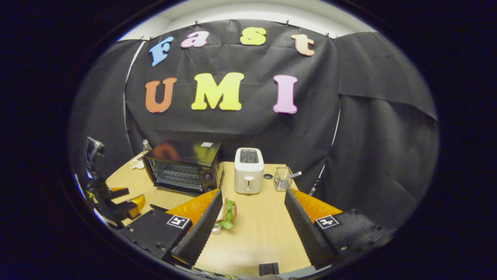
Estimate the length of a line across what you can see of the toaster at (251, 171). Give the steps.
True size ≈ 11.4 cm
Edges: (235, 171), (263, 171)
Size in the image = 263 - 235 = 28 px
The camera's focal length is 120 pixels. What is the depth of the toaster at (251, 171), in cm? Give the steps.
Depth = focal length × true size / size in the image = 120 × 11.4 / 28 = 48.9 cm
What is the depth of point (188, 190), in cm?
46.9
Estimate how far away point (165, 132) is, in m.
0.797
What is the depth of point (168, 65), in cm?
62.3
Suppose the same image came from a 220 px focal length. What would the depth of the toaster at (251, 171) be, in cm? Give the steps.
Depth = focal length × true size / size in the image = 220 × 11.4 / 28 = 89.6 cm
